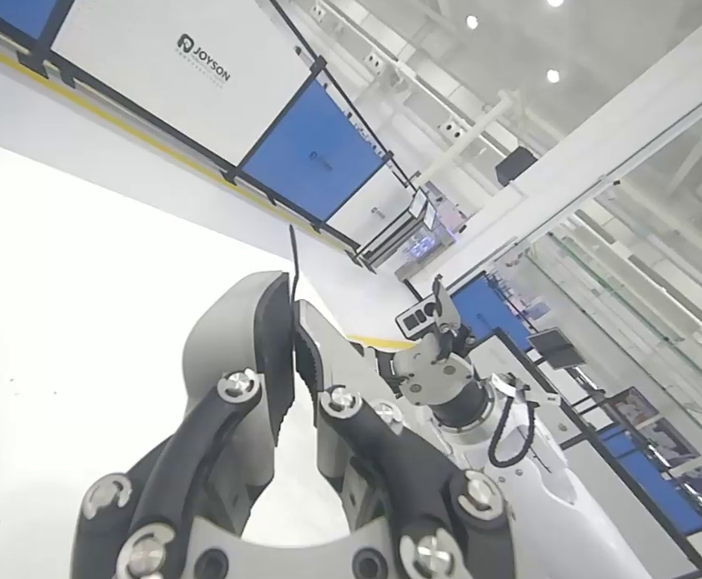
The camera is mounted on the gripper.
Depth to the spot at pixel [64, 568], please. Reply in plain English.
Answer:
The depth is 0.19 m.
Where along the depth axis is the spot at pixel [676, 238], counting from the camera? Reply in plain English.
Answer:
Its depth is about 4.43 m.
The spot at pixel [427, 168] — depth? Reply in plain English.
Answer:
I'd estimate 5.25 m.
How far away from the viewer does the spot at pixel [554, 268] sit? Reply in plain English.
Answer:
Depth: 5.16 m.
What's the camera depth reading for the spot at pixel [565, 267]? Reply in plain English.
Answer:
Looks like 5.10 m.
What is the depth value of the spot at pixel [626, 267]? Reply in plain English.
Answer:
About 4.89 m from the camera.
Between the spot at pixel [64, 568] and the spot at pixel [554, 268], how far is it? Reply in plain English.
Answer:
About 5.66 m apart.
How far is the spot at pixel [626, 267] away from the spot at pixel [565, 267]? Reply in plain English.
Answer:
I get 0.58 m.
